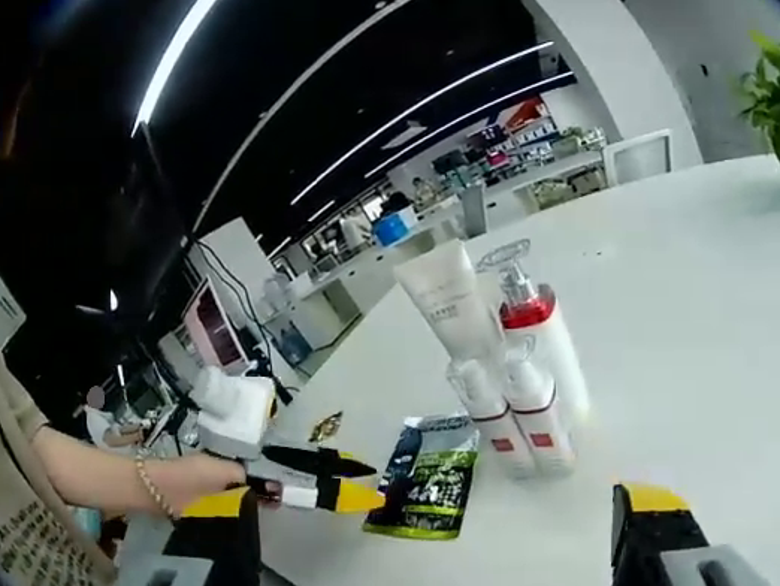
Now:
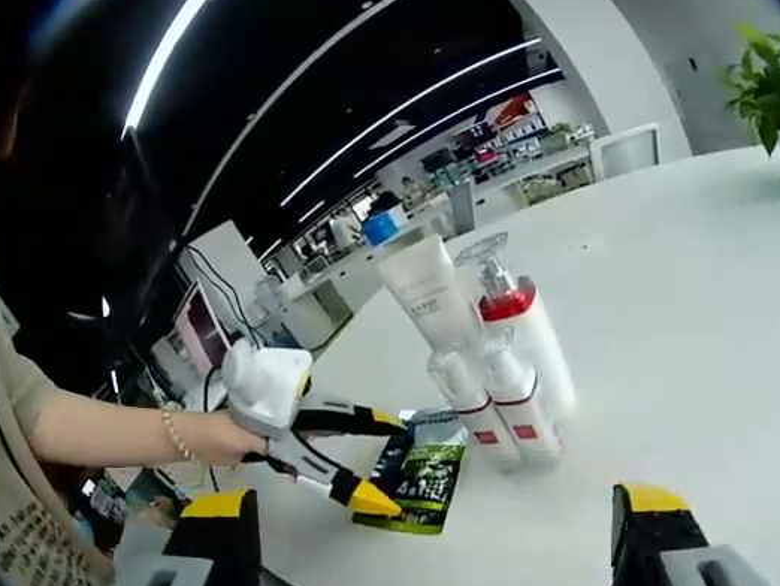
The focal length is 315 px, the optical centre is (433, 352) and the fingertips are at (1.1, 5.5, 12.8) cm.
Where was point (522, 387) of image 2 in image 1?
[541, 397]
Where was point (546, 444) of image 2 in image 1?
[560, 453]
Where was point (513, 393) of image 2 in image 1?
[532, 402]
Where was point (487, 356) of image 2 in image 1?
[507, 365]
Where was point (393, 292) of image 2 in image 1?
[412, 296]
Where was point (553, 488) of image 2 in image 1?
[567, 496]
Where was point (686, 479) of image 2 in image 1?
[695, 486]
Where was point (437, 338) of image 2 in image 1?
[455, 345]
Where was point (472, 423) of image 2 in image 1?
[489, 431]
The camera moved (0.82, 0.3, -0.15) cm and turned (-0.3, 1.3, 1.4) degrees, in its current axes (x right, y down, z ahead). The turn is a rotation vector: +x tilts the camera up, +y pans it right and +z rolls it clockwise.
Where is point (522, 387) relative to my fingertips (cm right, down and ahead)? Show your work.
In image 1: (541, 397)
Lens distortion: too large to triangulate
Depth ≈ 18.8 cm
Right of the camera ≈ 5.5 cm
Down from the camera ≈ 2.2 cm
Offset = (right, down, depth) - fingertips = (5.5, 2.2, 18.8) - (1.1, 5.5, 12.8) = (4.4, -3.3, 6.0) cm
Would the fingertips close on that exact spot? no
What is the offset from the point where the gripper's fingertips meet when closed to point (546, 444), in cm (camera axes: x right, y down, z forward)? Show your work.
In image 1: (560, 453)
Lens distortion: too large to triangulate
Depth ≈ 20.9 cm
Right of the camera ≈ 8.1 cm
Down from the camera ≈ 6.6 cm
Offset = (right, down, depth) - fingertips = (8.1, 6.6, 20.9) - (1.1, 5.5, 12.8) = (7.0, 1.1, 8.1) cm
Would the fingertips close on that exact spot? no
